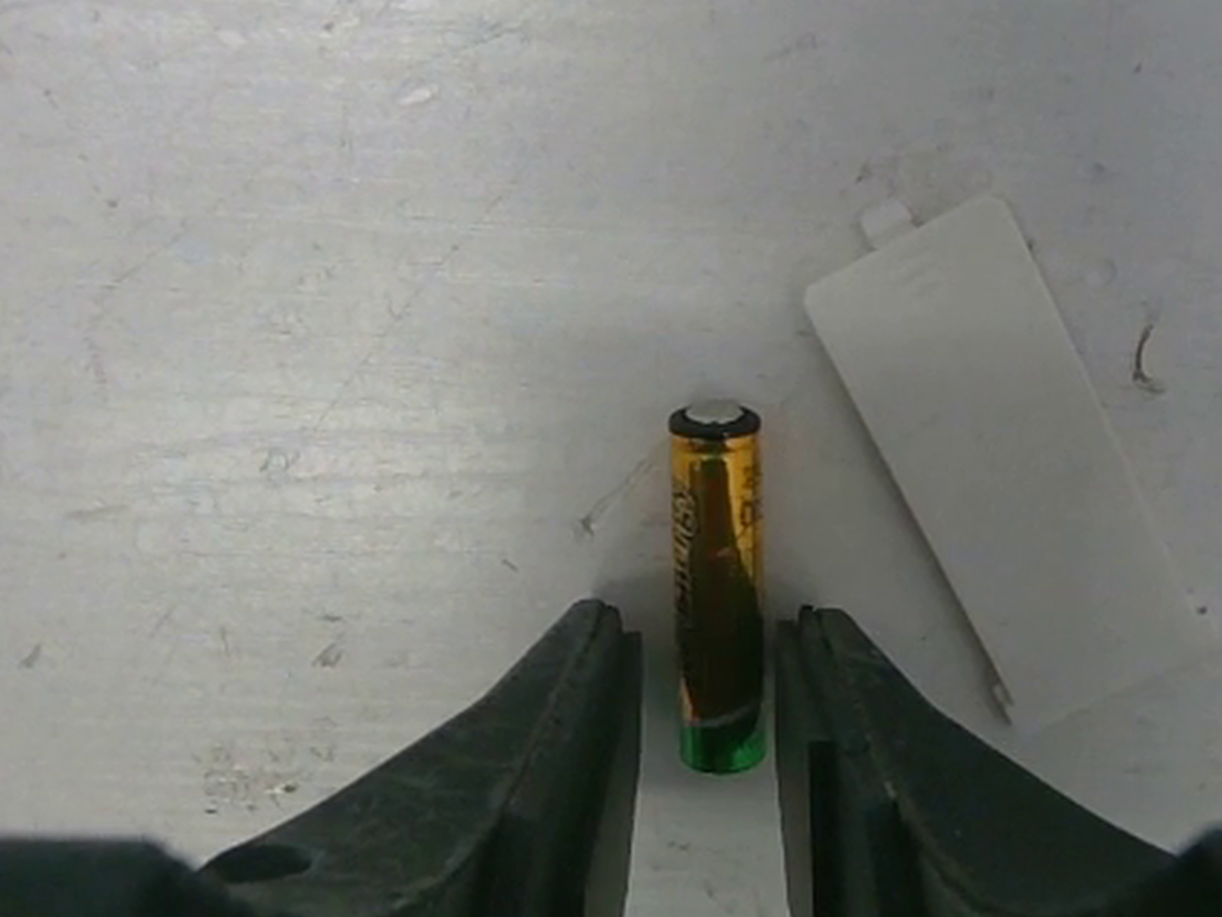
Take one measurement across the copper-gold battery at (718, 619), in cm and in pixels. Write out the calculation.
Physical size ≈ 4.5 cm
Edge pixels: (713, 401), (722, 770)
Size in pixels = sqrt((722 - 713)^2 + (770 - 401)^2) = 369 px
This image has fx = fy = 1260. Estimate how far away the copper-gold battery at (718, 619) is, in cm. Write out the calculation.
Depth = focal length * physical size / size in pixels = 1260 * 4.5 / 369 = 15.4 cm
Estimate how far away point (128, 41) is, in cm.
12.8
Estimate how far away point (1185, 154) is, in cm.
13.2
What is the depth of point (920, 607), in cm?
14.9
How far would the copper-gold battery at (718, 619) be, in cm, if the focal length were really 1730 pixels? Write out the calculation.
Depth = focal length * physical size / size in pixels = 1730 * 4.5 / 369 = 21.1 cm
